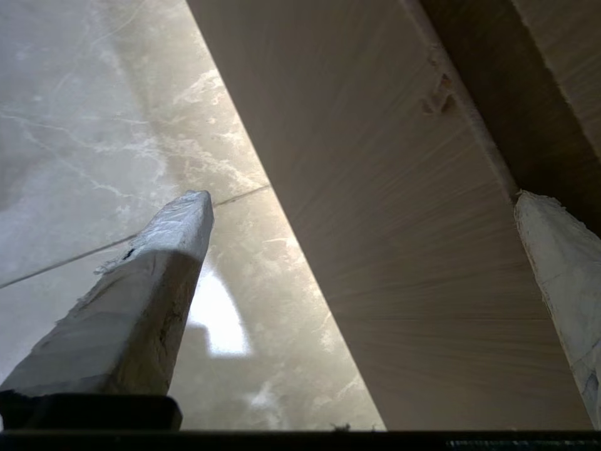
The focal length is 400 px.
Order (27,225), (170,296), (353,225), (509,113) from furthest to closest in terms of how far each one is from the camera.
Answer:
1. (27,225)
2. (353,225)
3. (509,113)
4. (170,296)

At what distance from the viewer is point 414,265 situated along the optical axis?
0.639 feet

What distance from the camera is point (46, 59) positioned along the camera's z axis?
57.3 cm

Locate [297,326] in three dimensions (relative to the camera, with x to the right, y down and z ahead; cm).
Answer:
(-0.3, 13.9, 55.9)

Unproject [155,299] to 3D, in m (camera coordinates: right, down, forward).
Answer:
(-0.030, 0.015, 0.086)

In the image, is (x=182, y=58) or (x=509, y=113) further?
(x=182, y=58)

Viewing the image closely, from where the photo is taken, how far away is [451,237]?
0.515 ft

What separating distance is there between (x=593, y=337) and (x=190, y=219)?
97mm

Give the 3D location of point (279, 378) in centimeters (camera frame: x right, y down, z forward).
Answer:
(-2.7, 20.3, 53.8)

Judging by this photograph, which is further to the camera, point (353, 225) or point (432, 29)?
point (353, 225)

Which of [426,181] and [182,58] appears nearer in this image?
[426,181]

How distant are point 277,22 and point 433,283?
0.173m

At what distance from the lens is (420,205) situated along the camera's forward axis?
6.81 inches

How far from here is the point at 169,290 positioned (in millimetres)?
93

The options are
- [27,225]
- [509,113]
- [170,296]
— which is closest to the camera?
[170,296]

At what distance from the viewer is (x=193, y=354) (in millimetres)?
524

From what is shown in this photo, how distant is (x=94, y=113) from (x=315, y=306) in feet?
1.314

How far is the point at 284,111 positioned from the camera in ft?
0.907

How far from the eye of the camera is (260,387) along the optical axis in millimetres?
530

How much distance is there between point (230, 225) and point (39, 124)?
27.6cm

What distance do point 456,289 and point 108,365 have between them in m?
0.138

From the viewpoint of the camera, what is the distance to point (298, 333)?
1.826 ft

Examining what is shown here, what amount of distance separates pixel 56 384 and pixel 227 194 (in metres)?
0.523
